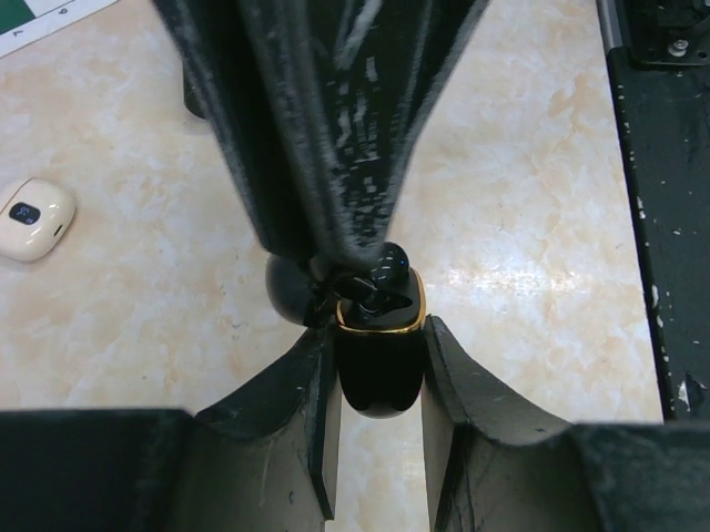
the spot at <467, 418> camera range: 0.072m
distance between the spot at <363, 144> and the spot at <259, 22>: 0.025m
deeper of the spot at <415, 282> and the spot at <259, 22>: the spot at <415, 282>
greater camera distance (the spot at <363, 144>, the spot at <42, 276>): the spot at <42, 276>
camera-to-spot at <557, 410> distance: 0.282m
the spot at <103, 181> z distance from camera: 0.343m
